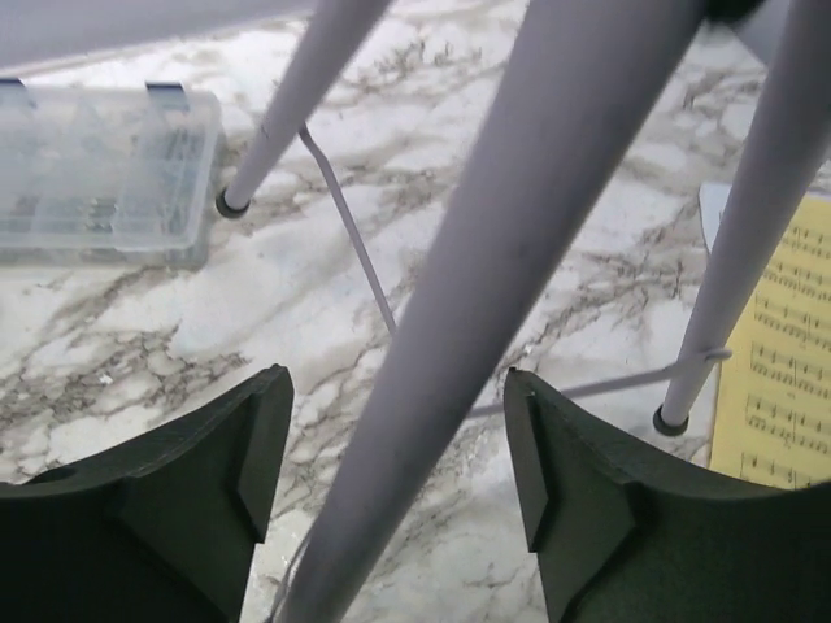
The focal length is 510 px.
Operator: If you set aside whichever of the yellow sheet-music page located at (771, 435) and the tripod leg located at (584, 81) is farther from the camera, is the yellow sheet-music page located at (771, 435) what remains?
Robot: no
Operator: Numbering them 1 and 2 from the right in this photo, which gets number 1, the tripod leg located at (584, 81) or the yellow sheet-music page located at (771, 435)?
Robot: the yellow sheet-music page
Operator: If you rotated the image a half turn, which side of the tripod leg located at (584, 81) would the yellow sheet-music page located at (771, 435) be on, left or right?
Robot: left
